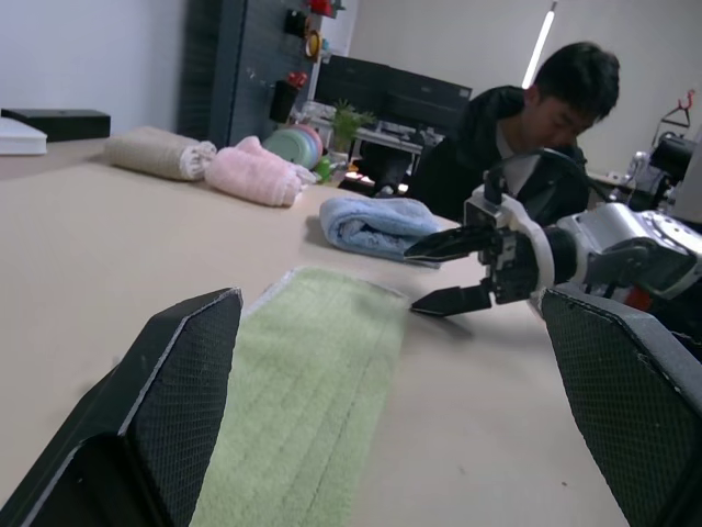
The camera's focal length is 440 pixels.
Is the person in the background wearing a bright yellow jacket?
No, the jacket is dark.
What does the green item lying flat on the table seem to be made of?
It seems to be made of soft, fuzzy fabric, like terry cloth.
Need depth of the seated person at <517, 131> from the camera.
94.0 centimetres, roughly.
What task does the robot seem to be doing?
Folding or handling towels
